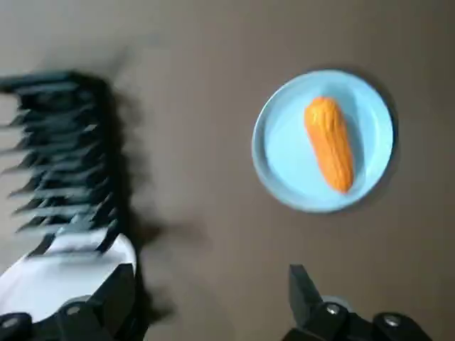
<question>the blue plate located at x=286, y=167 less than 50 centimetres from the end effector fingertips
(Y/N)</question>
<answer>Y</answer>
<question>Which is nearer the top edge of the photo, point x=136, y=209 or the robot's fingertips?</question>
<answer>point x=136, y=209</answer>
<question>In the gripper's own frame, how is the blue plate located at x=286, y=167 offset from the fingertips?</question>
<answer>9.0 centimetres right, then 3.3 centimetres up, then 24.0 centimetres forward</answer>
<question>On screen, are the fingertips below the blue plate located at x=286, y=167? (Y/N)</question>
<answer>Y</answer>
